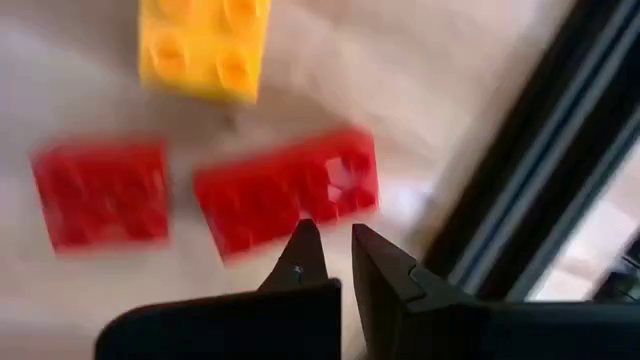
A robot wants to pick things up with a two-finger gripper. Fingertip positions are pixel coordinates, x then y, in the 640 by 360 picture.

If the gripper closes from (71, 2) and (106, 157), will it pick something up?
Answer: No

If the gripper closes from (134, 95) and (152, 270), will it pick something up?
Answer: Yes

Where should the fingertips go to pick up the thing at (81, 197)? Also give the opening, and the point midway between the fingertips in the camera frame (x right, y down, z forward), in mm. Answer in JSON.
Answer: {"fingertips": [[87, 68], [136, 287]], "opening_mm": 80, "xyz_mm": [-72, 4, 109]}

